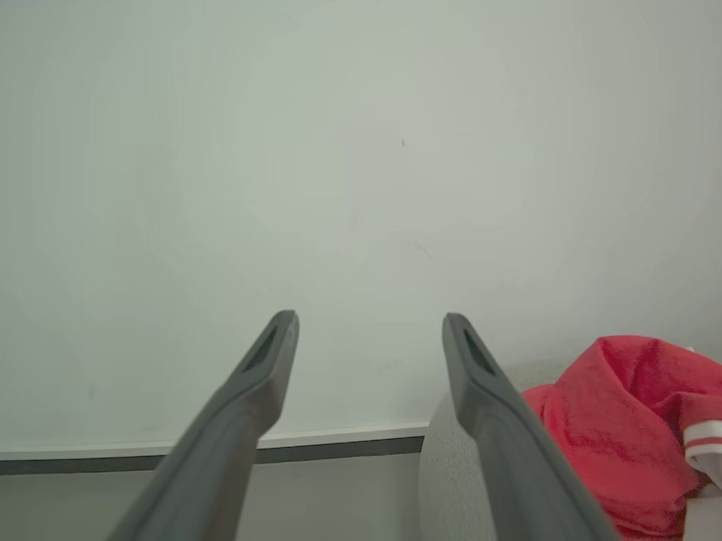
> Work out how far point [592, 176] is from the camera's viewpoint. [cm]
57.5 cm
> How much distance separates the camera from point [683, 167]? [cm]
56.4 cm
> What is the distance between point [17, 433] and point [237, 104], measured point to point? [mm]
807 mm
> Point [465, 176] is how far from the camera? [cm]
58.1 cm
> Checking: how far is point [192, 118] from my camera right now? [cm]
56.4 cm
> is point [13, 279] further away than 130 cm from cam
No
